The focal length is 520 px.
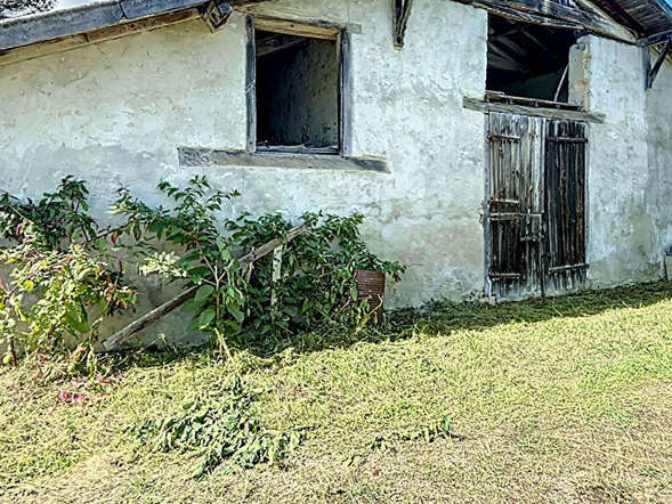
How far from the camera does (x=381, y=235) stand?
19.5 ft

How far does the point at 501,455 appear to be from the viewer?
2812mm

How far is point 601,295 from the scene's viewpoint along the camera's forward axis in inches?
283

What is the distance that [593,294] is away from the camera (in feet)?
23.8

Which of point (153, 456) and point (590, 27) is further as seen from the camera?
point (590, 27)

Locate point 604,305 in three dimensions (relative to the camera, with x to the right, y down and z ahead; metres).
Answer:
(3.53, 0.67, 6.57)

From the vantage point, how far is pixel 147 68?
4.76 metres

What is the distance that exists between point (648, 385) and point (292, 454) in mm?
2662

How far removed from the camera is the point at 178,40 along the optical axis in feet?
15.9

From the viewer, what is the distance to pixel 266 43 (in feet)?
22.3

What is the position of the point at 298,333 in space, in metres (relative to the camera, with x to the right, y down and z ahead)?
(-0.32, 0.73, 4.96)

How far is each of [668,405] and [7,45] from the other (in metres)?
5.36

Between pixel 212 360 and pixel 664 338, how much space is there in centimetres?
432

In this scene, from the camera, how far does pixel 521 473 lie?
103 inches

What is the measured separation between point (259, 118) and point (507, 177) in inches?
181

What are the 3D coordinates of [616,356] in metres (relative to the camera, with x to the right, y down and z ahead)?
(2.48, 0.90, 4.45)

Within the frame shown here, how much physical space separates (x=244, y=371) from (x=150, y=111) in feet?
8.25

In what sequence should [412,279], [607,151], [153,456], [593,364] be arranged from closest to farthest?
1. [153,456]
2. [593,364]
3. [412,279]
4. [607,151]

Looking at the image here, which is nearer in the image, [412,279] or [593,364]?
[593,364]

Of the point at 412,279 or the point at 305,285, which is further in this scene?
the point at 412,279

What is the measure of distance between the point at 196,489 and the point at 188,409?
847 mm

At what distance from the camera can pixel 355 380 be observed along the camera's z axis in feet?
12.9

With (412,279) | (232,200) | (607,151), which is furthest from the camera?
(607,151)
